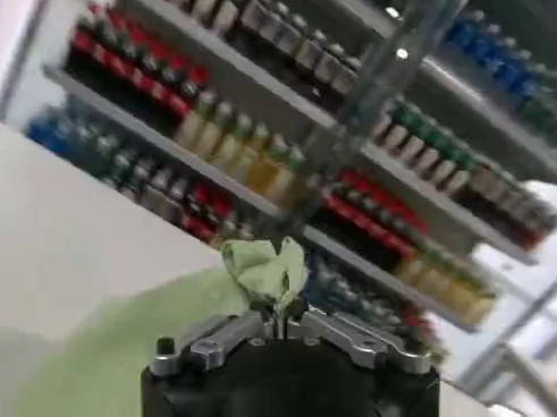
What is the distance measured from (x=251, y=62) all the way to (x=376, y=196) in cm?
64.5

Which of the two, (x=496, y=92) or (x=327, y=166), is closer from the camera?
(x=327, y=166)

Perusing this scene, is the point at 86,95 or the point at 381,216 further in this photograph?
the point at 381,216

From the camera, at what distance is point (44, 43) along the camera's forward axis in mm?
1206

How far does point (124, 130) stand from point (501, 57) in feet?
4.472

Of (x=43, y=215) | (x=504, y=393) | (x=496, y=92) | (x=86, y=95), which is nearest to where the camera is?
(x=43, y=215)

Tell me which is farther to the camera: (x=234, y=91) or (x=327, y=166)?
(x=234, y=91)

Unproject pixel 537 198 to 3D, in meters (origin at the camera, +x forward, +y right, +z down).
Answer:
(1.460, 0.969, -0.036)

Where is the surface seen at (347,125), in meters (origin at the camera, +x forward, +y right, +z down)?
(1.194, 0.215, -0.261)

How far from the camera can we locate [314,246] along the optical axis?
161.2 cm

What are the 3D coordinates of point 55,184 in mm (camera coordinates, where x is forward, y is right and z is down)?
(486, -302, -33)

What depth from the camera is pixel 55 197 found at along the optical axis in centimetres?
46.3

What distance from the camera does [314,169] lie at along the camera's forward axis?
1.254 m

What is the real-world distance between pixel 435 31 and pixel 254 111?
69.7cm

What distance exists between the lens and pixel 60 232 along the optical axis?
1.355 ft

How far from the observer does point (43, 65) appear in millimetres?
1124

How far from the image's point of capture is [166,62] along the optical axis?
1.187 meters

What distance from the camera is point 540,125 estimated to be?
4.614ft

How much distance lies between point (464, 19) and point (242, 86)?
2.627 ft

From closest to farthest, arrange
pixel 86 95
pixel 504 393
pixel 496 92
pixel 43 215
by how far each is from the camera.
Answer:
pixel 43 215, pixel 86 95, pixel 496 92, pixel 504 393

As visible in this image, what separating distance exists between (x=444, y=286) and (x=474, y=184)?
41.0cm

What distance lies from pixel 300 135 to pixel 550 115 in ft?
2.947

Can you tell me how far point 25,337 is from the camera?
28.5 centimetres
